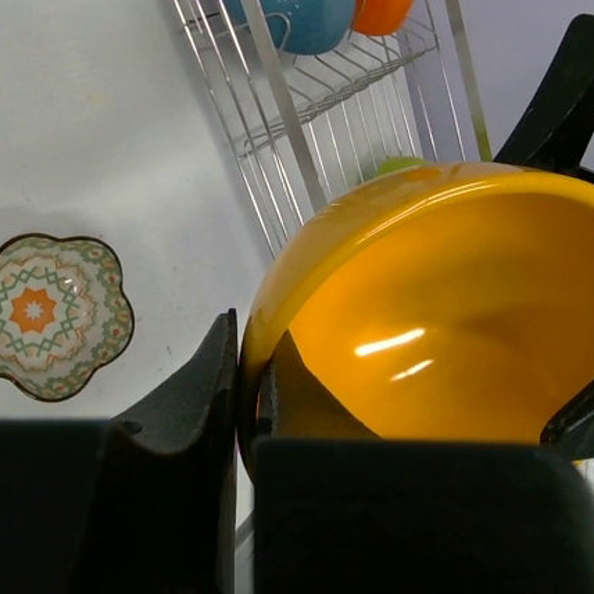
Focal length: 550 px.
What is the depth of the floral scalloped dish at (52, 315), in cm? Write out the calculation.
True span: about 9.4 cm
Opposite edges: (14, 383), (94, 239)
Span in the image = sqrt((94 - 14)^2 + (383 - 239)^2) = 165 px
Depth = focal length * true span / span in the image = 550 * 9.4 / 165 = 31.3 cm
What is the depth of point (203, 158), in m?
0.44
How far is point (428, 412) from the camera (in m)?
0.17
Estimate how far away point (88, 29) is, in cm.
36.7
